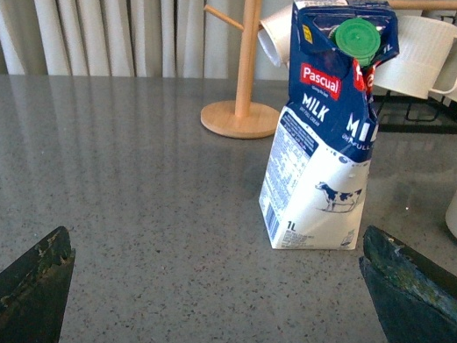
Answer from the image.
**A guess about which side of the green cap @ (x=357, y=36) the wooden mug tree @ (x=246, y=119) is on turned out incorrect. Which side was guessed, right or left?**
Right.

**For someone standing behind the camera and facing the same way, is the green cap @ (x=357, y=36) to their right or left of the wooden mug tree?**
Right.

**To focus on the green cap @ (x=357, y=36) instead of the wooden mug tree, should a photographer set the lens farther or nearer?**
Nearer.

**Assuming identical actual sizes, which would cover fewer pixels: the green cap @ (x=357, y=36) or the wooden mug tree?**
The wooden mug tree.

